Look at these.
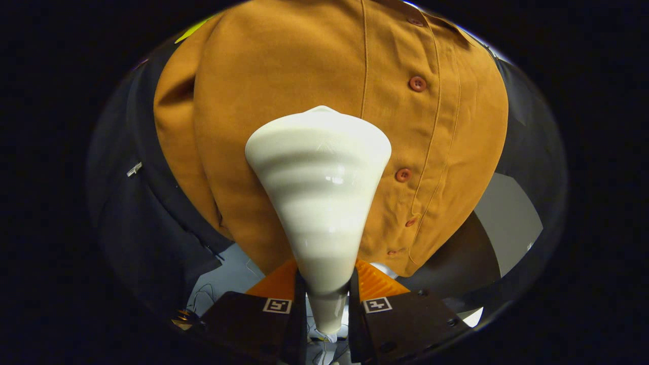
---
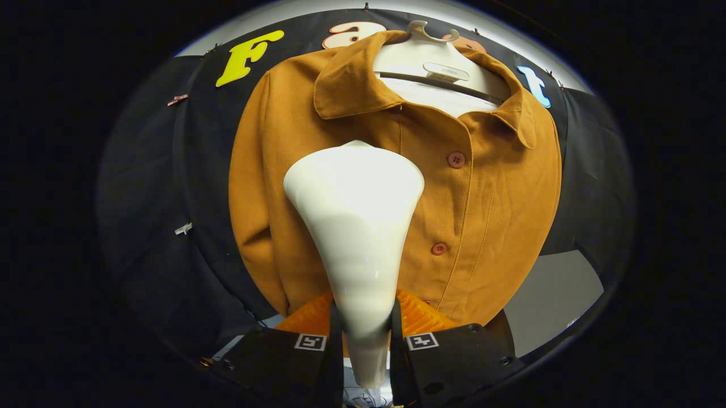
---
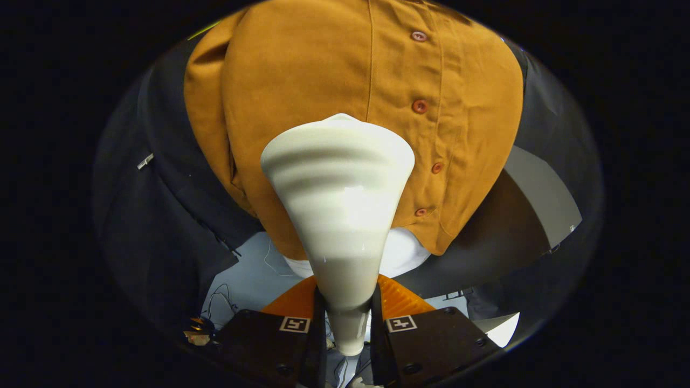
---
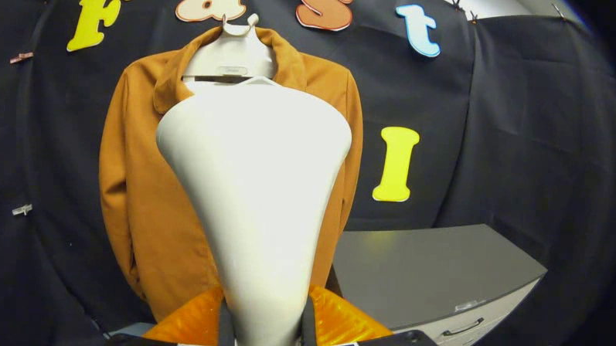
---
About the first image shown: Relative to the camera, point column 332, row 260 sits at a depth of 95 mm.
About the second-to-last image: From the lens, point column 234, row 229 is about 940 mm away.
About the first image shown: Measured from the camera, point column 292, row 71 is 77 mm away.
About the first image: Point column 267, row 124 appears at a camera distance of 98 mm.
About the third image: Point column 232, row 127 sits 121 mm from the camera.
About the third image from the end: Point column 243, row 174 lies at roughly 163 mm from the camera.
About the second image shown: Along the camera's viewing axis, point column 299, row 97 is 132 mm out.
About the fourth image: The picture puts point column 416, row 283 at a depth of 378 mm.
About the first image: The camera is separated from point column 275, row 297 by 71 mm.
